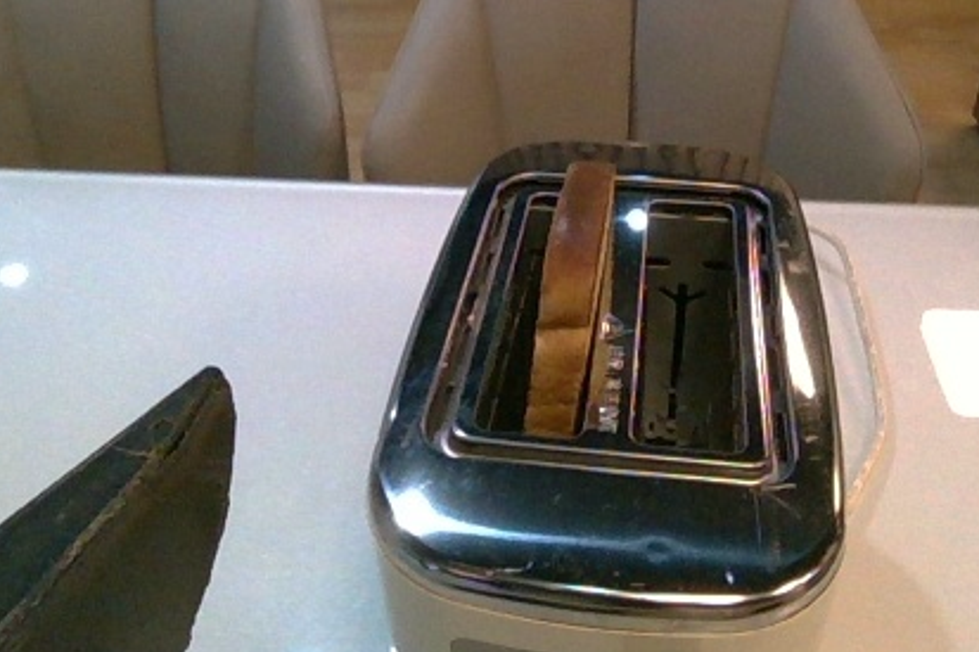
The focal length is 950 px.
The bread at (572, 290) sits 9.4 inches from the gripper's fingertips.
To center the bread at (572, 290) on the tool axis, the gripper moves 0.1 inches right and 5.1 inches down.
